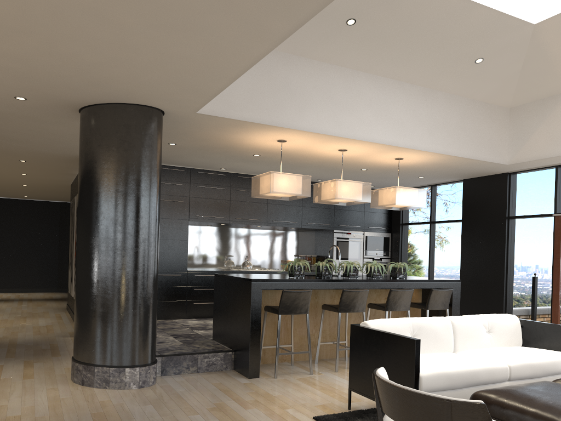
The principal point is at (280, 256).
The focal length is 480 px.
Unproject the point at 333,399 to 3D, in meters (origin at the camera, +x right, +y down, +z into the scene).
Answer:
(0.50, 1.33, 4.50)

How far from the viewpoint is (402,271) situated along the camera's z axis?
6353 millimetres

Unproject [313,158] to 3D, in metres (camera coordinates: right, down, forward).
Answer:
(0.47, -1.42, 6.94)

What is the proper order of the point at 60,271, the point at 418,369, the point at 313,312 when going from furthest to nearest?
1. the point at 60,271
2. the point at 313,312
3. the point at 418,369

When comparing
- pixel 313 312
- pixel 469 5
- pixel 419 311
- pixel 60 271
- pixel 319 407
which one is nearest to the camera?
pixel 319 407

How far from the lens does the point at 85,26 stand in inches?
120

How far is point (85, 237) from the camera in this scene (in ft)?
15.5

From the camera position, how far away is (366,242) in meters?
9.70

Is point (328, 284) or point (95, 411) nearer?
point (95, 411)

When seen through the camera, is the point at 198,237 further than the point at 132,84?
Yes

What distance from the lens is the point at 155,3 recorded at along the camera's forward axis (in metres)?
2.74

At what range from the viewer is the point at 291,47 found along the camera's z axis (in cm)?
524

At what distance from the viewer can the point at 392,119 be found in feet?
19.7

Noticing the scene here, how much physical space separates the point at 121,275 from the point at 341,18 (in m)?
3.36

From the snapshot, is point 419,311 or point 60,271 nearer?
point 419,311

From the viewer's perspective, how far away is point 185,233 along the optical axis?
8.00m

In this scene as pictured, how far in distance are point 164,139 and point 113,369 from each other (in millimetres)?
2931

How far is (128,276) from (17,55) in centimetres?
205

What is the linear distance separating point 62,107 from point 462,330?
4.46 m

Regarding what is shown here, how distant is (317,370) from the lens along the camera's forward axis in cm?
565

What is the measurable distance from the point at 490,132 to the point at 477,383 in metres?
4.34

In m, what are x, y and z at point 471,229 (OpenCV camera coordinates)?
(3.24, -0.45, 8.18)

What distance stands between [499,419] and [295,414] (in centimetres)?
162
